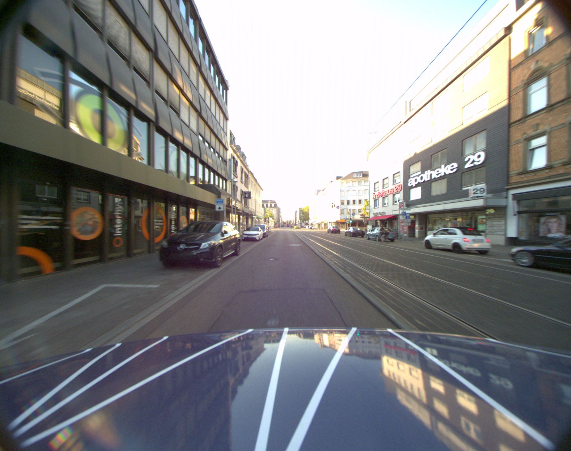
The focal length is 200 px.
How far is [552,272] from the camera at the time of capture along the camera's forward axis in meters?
6.68

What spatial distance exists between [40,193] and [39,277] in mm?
4043

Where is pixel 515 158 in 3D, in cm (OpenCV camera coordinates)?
(1642, -499, 1437)

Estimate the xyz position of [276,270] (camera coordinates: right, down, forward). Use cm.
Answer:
(-36, 155, 732)

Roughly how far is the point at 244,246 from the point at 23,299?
11.3 meters

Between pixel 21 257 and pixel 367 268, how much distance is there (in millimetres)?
9863

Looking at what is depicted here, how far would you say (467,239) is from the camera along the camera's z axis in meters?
11.0

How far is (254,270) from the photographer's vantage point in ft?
24.4

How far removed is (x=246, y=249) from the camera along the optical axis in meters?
13.9

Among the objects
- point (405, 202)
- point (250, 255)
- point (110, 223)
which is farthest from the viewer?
point (405, 202)

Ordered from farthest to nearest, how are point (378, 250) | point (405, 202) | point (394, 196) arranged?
point (394, 196) > point (405, 202) > point (378, 250)

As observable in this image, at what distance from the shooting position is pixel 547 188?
12638mm

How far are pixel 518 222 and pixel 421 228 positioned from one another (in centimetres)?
1043

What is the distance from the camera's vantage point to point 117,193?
829cm

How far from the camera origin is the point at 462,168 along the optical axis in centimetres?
1862

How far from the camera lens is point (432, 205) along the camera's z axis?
20357 mm

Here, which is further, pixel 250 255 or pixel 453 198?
pixel 453 198

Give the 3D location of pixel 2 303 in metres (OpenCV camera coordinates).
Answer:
(-5.92, 1.57, 4.18)

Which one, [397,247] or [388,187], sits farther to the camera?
[388,187]

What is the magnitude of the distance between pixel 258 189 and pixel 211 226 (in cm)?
4156

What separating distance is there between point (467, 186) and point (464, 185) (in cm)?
51

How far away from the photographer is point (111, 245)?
777 cm

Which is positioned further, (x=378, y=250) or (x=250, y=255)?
(x=378, y=250)
